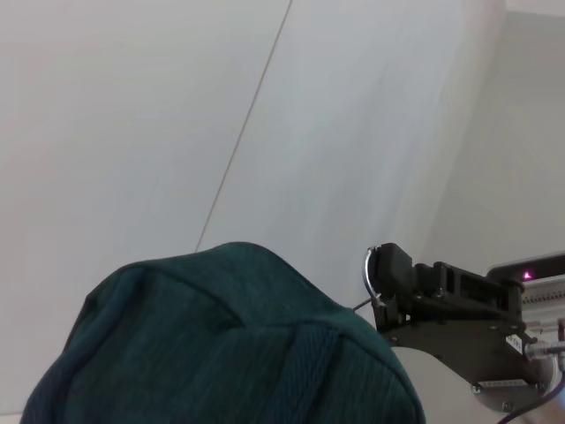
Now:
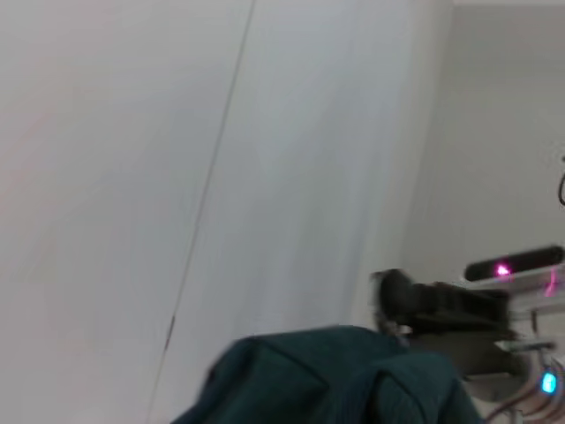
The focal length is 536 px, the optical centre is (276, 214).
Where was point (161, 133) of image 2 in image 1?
[196, 84]
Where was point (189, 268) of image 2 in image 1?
[206, 235]
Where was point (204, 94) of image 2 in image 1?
[246, 50]
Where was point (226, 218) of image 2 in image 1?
[251, 188]
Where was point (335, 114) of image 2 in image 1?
[377, 99]
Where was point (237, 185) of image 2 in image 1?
[267, 154]
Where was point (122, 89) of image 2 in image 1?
[160, 27]
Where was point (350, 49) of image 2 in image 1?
[402, 33]
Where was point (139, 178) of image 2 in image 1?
[167, 128]
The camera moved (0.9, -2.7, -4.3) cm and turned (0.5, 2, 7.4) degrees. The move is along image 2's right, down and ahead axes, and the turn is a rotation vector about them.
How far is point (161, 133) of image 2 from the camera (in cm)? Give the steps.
Match in image 1: (196, 84)
Lens distortion: small
Corrected for the turn = (196, 84) rotated by (-0.5, -2, -7.4) degrees = (161, 101)
Parallax in y = 101 - 133 = -32 px
Pixels from centre = 101 - 214 = -113 px
Depth = (focal length * move down - pixels from centre * move ahead) / parallax = (536 * (-2.7) - (-113) * (-4.3)) / (-32) = (-1447.2 - 485.9) / (-32) = -1933.1 / (-32) = 60.4 cm
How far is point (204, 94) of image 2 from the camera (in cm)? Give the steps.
Match in image 1: (246, 50)
Lens distortion: small
Corrected for the turn = (246, 50) rotated by (-0.5, -2, -7.4) degrees = (207, 61)
Parallax in y = 61 - 94 = -33 px
Pixels from centre = 61 - 214 = -153 px
Depth = (focal length * move down - pixels from centre * move ahead) / parallax = (536 * (-2.7) - (-153) * (-4.3)) / (-33) = (-1447.2 - 657.9) / (-33) = -2105.1 / (-33) = 63.8 cm
